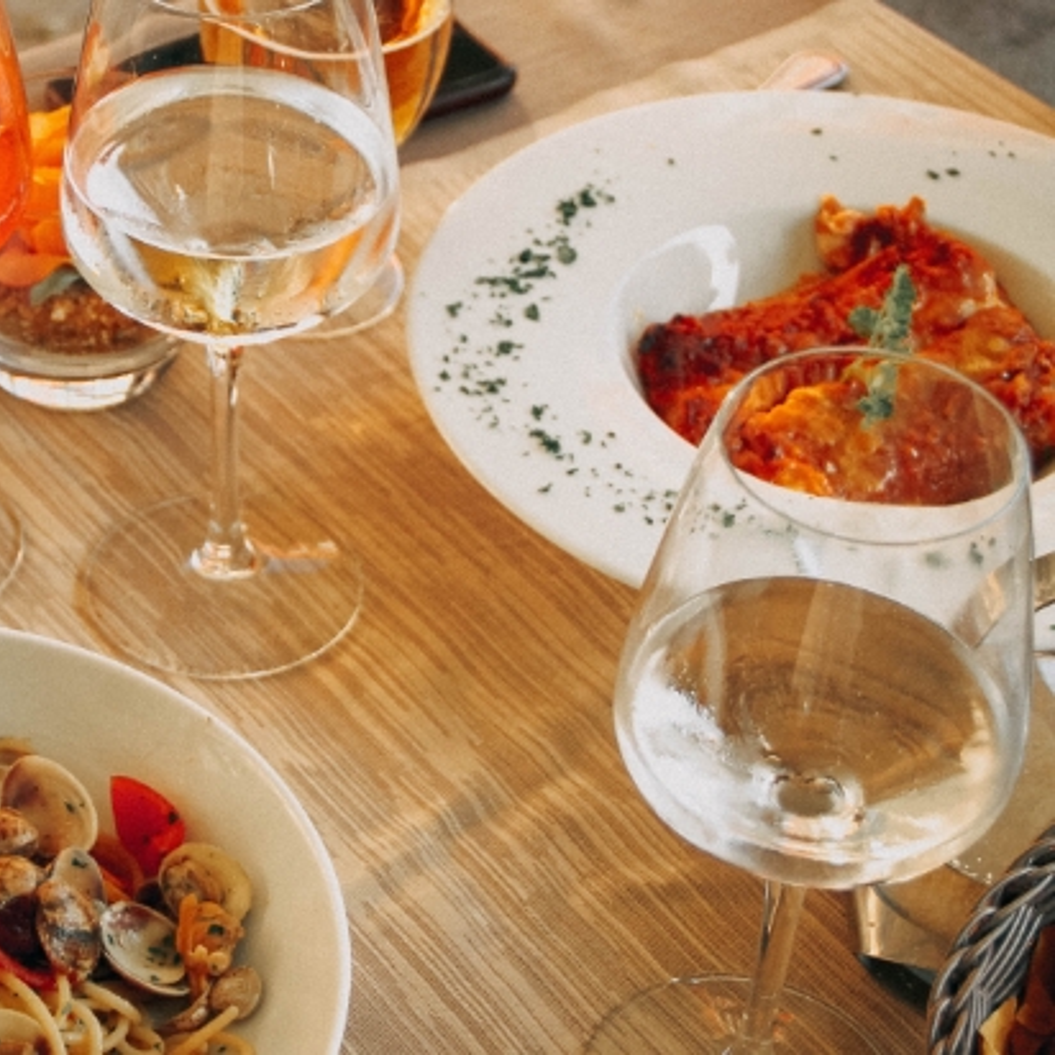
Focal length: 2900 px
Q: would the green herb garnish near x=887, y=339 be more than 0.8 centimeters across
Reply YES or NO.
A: YES.
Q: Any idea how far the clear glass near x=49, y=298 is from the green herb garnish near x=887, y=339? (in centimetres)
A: Approx. 24.5 centimeters.
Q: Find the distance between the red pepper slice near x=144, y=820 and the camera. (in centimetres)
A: Approx. 70.0 centimeters.
